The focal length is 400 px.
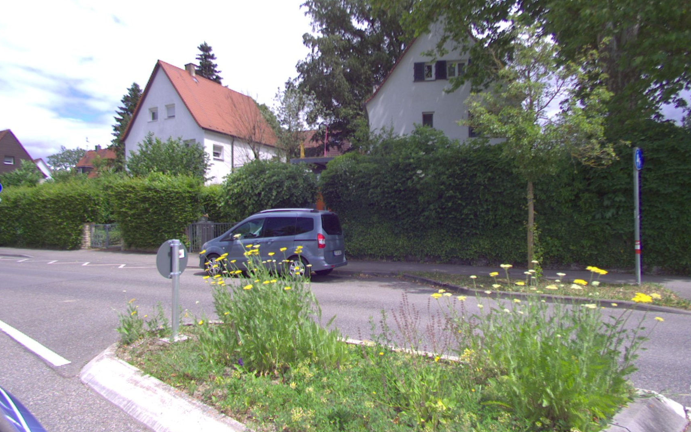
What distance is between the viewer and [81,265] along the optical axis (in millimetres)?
14283

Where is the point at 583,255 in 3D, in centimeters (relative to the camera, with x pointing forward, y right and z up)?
(1055, 612, -98)

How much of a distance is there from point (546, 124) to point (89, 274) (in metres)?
12.5

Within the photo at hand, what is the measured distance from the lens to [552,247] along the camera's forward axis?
10.8 meters

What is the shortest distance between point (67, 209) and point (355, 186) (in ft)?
50.0

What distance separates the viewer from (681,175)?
371 inches

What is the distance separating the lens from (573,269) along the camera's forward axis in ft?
35.1

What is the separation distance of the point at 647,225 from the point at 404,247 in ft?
19.9

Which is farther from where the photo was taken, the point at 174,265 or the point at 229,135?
the point at 229,135

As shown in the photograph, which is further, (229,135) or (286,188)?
(229,135)

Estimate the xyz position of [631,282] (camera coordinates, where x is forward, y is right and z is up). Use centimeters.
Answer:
(886, 615, -138)

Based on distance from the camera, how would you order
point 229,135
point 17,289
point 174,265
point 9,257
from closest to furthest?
point 17,289, point 174,265, point 9,257, point 229,135

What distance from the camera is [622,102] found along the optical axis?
518 inches

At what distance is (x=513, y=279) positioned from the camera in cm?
935

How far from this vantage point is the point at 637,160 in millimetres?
9782

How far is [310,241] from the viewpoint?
382 inches

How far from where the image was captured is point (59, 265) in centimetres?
1413

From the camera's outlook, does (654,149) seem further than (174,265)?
No

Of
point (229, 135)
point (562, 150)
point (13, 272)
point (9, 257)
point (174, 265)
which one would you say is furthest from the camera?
point (229, 135)

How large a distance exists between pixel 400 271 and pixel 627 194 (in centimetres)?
580

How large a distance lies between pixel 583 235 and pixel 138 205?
1647cm

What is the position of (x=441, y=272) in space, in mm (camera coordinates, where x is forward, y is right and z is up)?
(10244, 2410, -1378)

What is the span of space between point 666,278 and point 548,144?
4.79 meters
